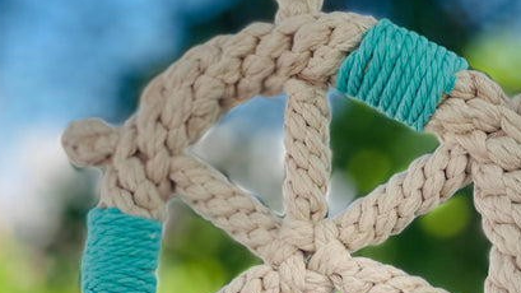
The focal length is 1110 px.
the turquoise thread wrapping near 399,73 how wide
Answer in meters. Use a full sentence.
Edge to edge, the turquoise thread wrapping near 399,73 spans 0.027 m.
